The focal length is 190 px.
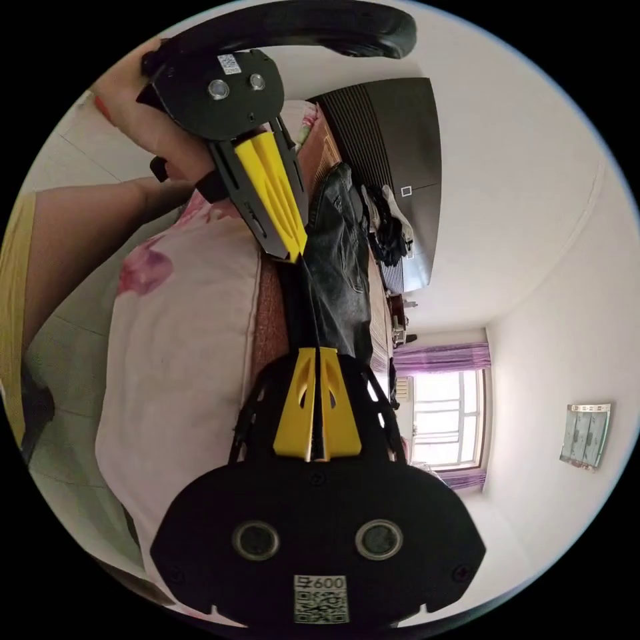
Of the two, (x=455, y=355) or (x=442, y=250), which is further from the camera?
(x=455, y=355)

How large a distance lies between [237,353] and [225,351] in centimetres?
1.2

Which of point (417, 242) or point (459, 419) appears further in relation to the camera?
point (459, 419)

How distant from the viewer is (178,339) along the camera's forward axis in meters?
0.136

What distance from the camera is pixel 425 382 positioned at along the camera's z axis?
13.371 ft

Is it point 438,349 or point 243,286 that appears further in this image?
point 438,349

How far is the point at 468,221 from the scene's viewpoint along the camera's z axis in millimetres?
1289

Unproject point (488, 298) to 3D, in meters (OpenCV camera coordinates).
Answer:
(2.878, -0.543, 2.484)

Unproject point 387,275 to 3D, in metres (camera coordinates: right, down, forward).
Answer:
(0.775, -0.638, 2.106)

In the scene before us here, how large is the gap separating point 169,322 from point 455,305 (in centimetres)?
373.7

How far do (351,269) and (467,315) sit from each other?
401.1 cm

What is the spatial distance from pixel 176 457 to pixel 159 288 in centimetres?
15.4

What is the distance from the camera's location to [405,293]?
8.824 feet

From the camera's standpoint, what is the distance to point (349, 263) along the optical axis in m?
0.391

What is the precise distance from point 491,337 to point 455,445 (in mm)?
2683

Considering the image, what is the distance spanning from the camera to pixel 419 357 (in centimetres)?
410.4

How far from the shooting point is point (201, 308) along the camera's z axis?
0.151 meters

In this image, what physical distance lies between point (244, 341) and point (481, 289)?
3.405m

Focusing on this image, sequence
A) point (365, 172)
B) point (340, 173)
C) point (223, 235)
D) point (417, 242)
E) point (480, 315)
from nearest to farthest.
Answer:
1. point (223, 235)
2. point (340, 173)
3. point (365, 172)
4. point (417, 242)
5. point (480, 315)

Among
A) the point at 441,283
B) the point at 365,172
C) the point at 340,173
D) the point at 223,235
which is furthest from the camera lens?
the point at 441,283

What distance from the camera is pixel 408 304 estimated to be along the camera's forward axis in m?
2.751

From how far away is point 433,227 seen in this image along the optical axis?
1.422 meters

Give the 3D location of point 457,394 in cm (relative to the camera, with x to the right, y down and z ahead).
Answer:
(323.1, 153.1, 368.7)
